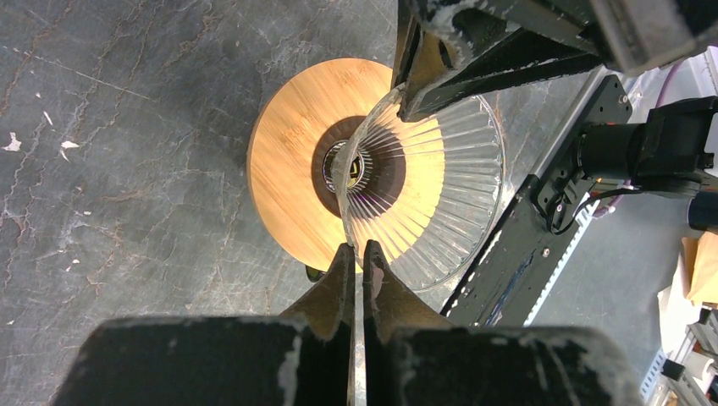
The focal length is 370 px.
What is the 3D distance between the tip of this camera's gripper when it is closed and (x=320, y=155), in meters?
0.066

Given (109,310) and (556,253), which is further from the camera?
(556,253)

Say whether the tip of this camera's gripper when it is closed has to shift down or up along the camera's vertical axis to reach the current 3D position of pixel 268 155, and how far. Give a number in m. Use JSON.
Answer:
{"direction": "up", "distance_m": 0.043}

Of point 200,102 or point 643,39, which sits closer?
point 643,39

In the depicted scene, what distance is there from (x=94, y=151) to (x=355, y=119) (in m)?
0.165

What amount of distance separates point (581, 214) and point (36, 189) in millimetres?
530

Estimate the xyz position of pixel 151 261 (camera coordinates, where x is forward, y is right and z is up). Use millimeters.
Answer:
(247, -145, -39)

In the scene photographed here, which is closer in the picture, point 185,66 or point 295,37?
point 185,66

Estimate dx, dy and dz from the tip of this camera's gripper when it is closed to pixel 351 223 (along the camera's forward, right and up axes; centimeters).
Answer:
(4.9, -0.5, 0.8)

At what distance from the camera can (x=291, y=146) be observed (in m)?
0.185

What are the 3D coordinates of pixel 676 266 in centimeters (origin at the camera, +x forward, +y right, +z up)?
(59.9, 51.4, -10.2)

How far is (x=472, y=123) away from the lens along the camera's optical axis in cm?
18.6

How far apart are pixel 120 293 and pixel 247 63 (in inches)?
7.06

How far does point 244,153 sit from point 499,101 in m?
0.259

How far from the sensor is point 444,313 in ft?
1.245

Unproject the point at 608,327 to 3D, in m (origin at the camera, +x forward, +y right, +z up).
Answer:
(0.531, 0.356, -0.181)

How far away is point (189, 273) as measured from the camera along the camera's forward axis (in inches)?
10.22

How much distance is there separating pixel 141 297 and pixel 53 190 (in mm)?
85

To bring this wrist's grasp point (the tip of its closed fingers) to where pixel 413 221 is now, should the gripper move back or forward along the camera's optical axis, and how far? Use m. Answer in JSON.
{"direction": "forward", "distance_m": 0.061}

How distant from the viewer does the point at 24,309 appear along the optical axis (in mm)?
219

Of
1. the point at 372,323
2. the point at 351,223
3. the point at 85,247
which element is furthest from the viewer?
the point at 85,247

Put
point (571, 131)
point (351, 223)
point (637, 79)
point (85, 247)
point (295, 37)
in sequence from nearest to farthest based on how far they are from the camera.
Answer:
point (351, 223) → point (85, 247) → point (295, 37) → point (571, 131) → point (637, 79)

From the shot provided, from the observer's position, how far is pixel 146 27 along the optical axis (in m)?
0.228

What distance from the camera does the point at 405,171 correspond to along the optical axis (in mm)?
209

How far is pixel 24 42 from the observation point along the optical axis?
8.00 inches

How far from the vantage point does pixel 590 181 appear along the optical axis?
44.5 centimetres

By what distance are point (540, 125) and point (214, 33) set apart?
1.121 ft
